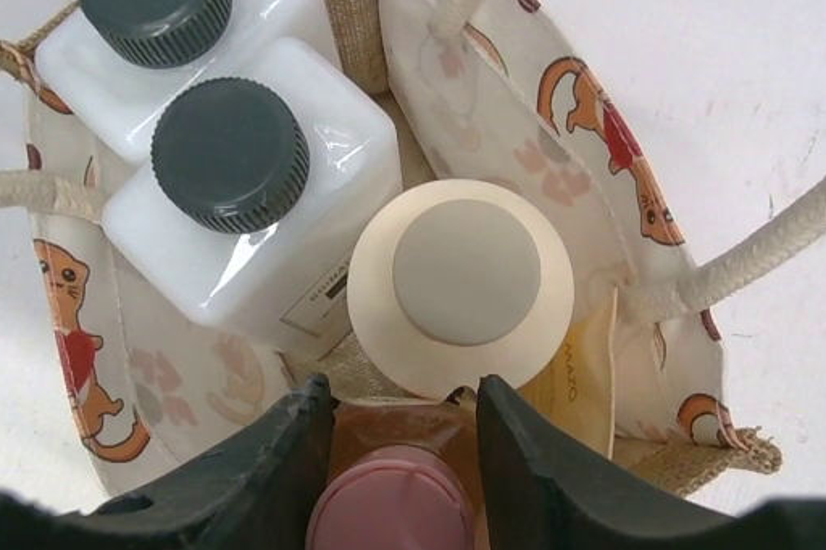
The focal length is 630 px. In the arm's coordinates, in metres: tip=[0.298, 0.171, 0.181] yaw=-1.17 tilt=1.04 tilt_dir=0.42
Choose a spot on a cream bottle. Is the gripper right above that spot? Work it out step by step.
Cream bottle: at (462, 287)
Going straight down, the gripper lands at: (404, 388)
Error right in the picture ≈ 0.014 m
Error up in the picture ≈ 0.026 m
Picture right, in the arm's axes = (cos(yaw), sin(yaw)) = (cos(-1.17), sin(-1.17)) = (0.390, -0.921)
Picture up, in the arm's axes = (-sin(yaw), cos(yaw)) = (0.921, 0.390)
Move = error right × picture right + error up × picture up = 0.014 × (0.390, -0.921) + 0.026 × (0.921, 0.390) = (0.029, -0.003) m
Target = tip + move = (0.298, 0.171) + (0.029, -0.003) = (0.327, 0.168) m
Length of the move = √(0.029² + (-0.003)²) = 0.029 m
Lined up (within 0.02 m)? 0.029 ≥ 0.02, so no
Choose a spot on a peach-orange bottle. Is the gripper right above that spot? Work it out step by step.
Peach-orange bottle: at (392, 544)
Going straight down, the gripper lands at: (404, 388)
Error right in the picture ≈ 0.000 m
Error up in the picture ≈ -0.029 m
Picture right, in the arm's axes = (cos(yaw), sin(yaw)) = (cos(-1.17), sin(-1.17)) = (0.390, -0.921)
Picture up, in the arm's axes = (-sin(yaw), cos(yaw)) = (0.921, 0.390)
Move = error right × picture right + error up × picture up = 0.000 × (0.390, -0.921) + (-0.029) × (0.921, 0.390) = (-0.027, -0.011) m
Target = tip + move = (0.298, 0.171) + (-0.027, -0.011) = (0.271, 0.160) m
Length of the move = √((-0.027)² + (-0.011)²) = 0.029 m
Lined up (within 0.02 m)? 0.029 ≥ 0.02, so no
